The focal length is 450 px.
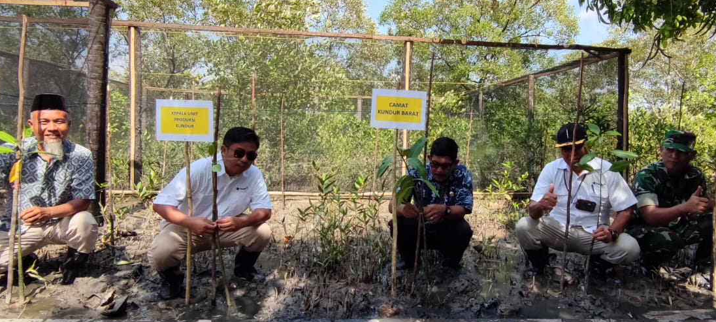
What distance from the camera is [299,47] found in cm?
568

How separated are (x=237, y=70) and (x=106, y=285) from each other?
307cm

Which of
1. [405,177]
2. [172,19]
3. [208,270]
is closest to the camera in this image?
[405,177]

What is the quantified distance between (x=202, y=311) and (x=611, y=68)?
5193mm

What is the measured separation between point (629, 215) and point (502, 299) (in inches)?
43.7

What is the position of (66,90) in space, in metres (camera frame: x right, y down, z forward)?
(-2.55, -0.63, 4.18)

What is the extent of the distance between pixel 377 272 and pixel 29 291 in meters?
2.29

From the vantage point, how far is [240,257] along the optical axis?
3445 millimetres

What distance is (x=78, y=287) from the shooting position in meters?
3.26

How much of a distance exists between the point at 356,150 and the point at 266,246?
210 cm

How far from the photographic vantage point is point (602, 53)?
5.28 meters

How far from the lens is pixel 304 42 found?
5685 millimetres

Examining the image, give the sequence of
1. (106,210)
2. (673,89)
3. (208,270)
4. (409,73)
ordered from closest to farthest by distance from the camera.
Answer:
(208,270), (106,210), (409,73), (673,89)

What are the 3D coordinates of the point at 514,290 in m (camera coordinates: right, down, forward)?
(1.14, 0.94, 3.23)

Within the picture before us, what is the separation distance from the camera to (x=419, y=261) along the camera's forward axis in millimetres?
3657

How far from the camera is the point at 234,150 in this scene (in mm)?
3086

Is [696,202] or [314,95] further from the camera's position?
[314,95]

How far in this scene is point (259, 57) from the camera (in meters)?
5.58

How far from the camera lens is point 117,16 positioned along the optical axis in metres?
16.2

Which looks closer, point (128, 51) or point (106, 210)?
point (106, 210)

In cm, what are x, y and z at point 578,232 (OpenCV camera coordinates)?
(164, 53, 325)

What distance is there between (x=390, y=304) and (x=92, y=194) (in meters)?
2.20

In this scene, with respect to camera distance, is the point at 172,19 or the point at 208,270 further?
the point at 172,19
